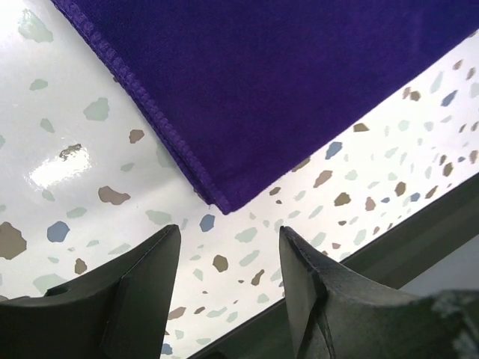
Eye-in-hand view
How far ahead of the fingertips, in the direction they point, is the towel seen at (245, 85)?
8.6 centimetres
